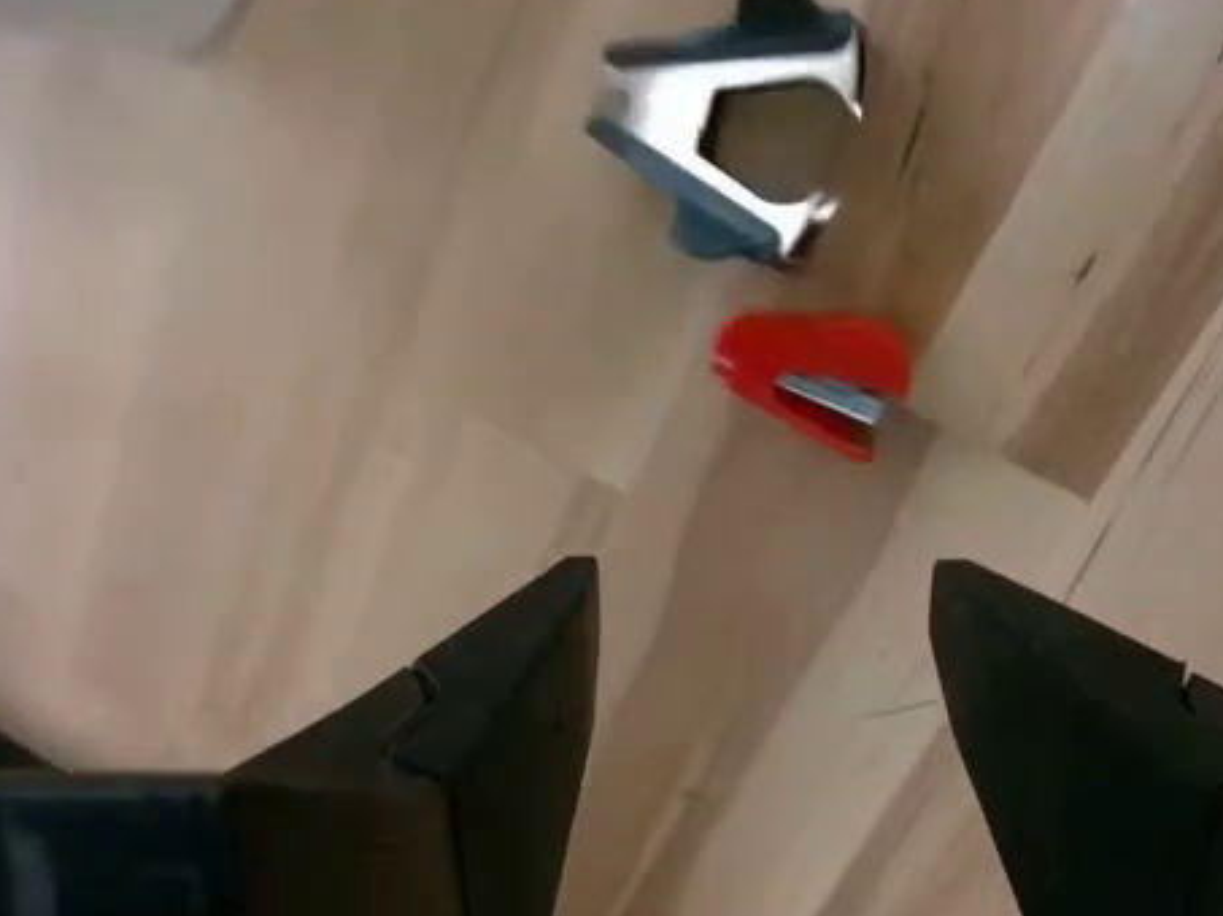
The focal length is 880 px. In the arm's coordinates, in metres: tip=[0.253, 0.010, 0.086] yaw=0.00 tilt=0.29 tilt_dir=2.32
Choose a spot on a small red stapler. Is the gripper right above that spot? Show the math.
Small red stapler: at (819, 366)
Going straight down, the gripper lands at: (810, 492)
Error right in the picture ≈ 0.003 m
Error up in the picture ≈ 0.029 m
Picture right, in the arm's axes = (cos(yaw), sin(yaw)) = (cos(0.00), sin(0.00)) = (1.000, 0.000)
Picture up, in the arm's axes = (-sin(yaw), cos(yaw)) = (0.000, 1.000)
Move = error right · picture right + error up · picture up = 0.003 · (1.000, 0.000) + 0.029 · (0.000, 1.000) = (0.003, 0.029) m
Goal = tip + move = (0.253, 0.010) + (0.003, 0.029) = (0.256, 0.039) m
Length of the move = √(0.003² + 0.029²) = 0.029 m
Lined up (within 0.02 m)? 0.029 ≥ 0.02, so no
